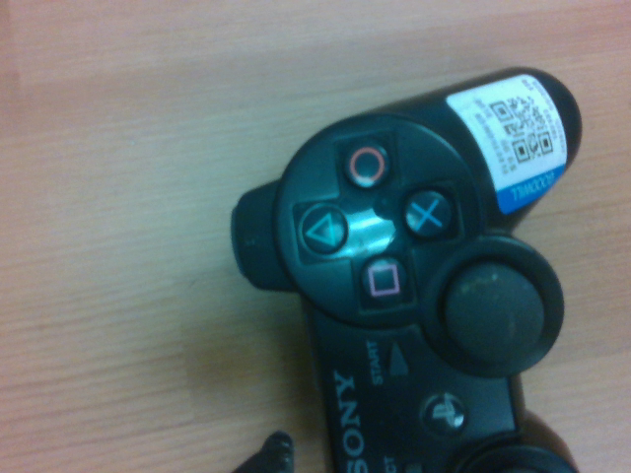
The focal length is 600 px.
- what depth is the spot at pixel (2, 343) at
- The spot at pixel (2, 343) sits about 0.158 m away.
